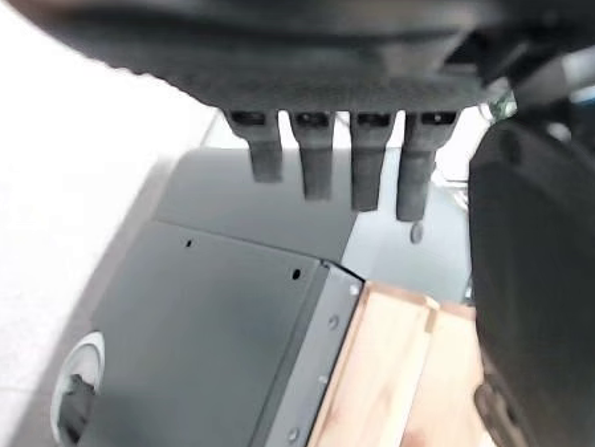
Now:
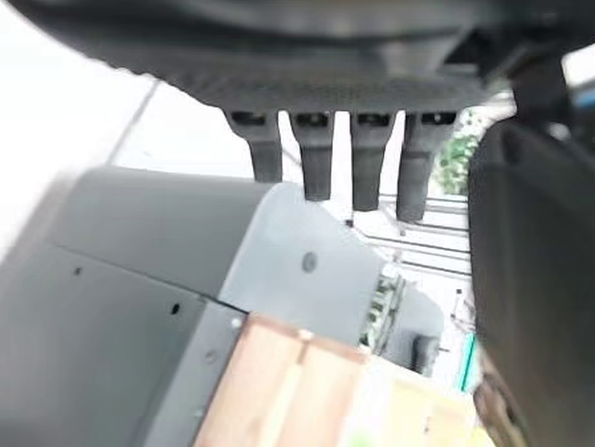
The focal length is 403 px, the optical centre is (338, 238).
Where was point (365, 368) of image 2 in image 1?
hidden
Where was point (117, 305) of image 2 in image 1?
[233, 274]
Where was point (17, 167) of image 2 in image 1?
[124, 151]
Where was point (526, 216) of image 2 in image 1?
on the gripper
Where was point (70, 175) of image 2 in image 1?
[169, 160]
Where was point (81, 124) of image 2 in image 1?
[177, 108]
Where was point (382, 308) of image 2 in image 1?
hidden
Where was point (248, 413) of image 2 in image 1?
[376, 380]
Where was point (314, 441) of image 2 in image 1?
[456, 409]
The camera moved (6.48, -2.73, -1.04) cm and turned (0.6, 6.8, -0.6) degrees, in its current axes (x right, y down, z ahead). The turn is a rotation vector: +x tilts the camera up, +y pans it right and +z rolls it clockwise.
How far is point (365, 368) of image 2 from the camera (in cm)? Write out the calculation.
Match in image 1: hidden, so can't triangulate
Depth ≈ 30.4 cm
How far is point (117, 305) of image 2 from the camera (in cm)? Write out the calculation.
Match in image 1: (233, 274)
Lens distortion: small
With the camera's turn undone = (233, 274) rotated by (-0.6, -6.8, 0.6) degrees = (179, 278)
Shift in x = 179 - 117 = 62 px
Pixels from centre = 179 - 338 = -159 px
Depth = (focal length * move right - pixels from centre * move ahead) / shift = (403 * 6.48 - (-159) * (-1.04)) / 62 = (2611.44 - 165.36) / 62 = 2446.08 / 62 = 39.5 cm
